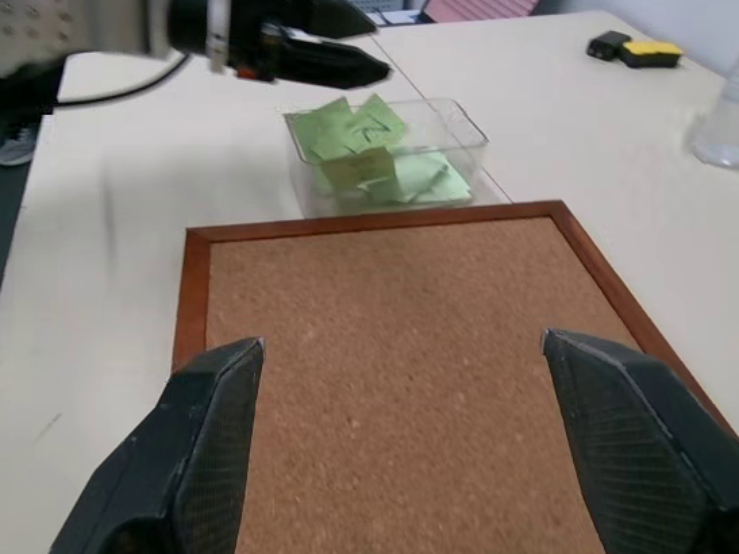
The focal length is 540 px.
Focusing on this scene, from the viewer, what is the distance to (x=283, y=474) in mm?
250

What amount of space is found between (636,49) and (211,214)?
581 millimetres

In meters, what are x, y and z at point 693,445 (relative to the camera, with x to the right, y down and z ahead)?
(0.038, 0.020, 0.063)

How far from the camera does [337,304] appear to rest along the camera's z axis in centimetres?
33.8

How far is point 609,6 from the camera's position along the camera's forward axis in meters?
0.83

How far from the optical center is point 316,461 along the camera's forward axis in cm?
25.6

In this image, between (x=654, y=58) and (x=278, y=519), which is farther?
(x=654, y=58)

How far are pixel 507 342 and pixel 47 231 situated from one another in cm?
34.2

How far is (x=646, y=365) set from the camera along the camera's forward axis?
2.99 inches

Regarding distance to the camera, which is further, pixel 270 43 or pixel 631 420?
pixel 270 43

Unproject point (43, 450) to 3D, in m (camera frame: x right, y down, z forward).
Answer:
(-0.171, 0.091, 0.270)

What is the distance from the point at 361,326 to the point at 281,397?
6.9cm

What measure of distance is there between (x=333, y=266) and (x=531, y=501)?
0.19 m

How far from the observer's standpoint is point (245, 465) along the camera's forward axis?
0.09m

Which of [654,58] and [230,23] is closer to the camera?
[230,23]

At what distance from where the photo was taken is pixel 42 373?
304 mm

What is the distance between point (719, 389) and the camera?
0.32 m

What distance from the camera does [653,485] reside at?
66 millimetres

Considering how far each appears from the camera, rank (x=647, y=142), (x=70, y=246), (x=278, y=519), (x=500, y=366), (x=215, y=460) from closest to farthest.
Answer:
(x=215, y=460) → (x=278, y=519) → (x=500, y=366) → (x=70, y=246) → (x=647, y=142)

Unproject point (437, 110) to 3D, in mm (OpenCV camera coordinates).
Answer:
(61, -152, 494)

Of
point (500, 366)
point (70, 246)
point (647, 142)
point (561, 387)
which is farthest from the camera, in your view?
point (647, 142)

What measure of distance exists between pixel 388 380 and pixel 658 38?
0.72 meters

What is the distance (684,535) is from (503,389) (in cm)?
23.8
